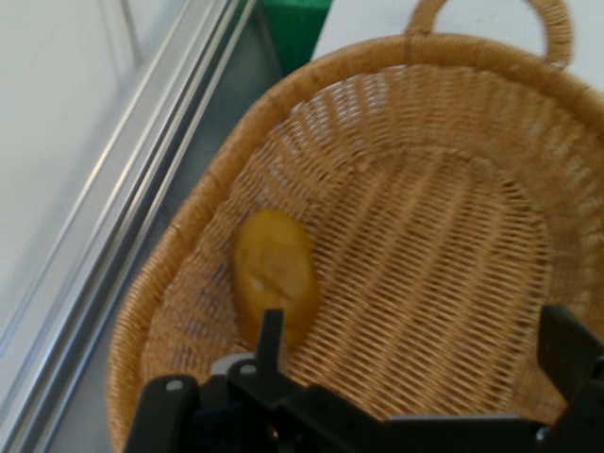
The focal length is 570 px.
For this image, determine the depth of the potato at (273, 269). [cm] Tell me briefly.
The potato at (273, 269) lies at roughly 34.3 cm from the camera.
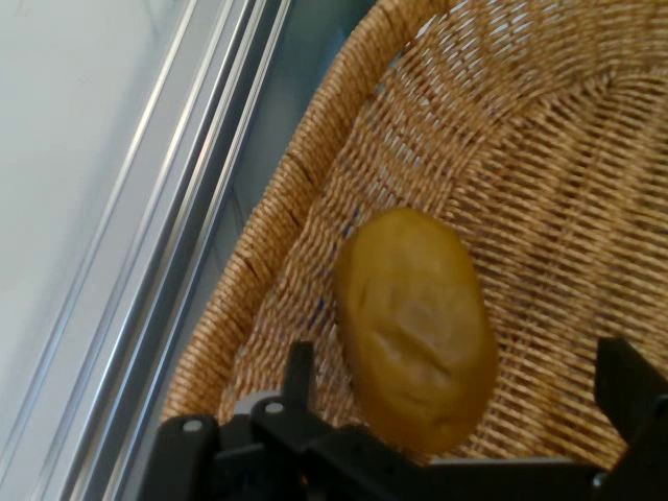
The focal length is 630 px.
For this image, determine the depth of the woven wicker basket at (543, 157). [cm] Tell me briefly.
The woven wicker basket at (543, 157) lies at roughly 28.2 cm from the camera.
